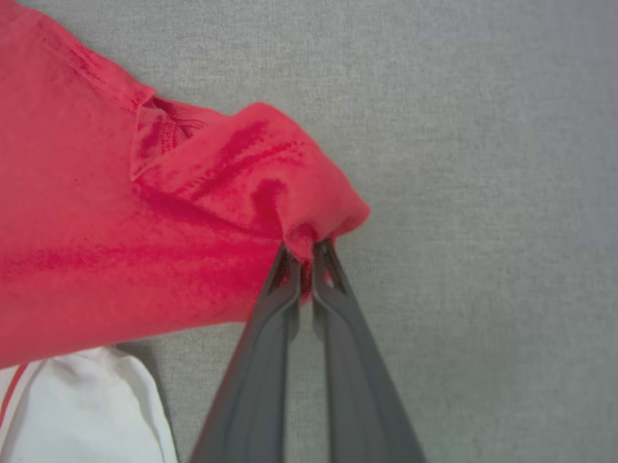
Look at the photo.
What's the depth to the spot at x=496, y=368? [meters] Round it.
0.16

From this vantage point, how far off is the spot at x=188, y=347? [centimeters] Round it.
15

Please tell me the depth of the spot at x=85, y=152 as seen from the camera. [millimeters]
165

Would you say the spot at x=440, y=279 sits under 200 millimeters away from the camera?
yes

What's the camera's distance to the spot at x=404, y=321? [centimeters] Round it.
16

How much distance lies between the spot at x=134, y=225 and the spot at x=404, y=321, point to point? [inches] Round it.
6

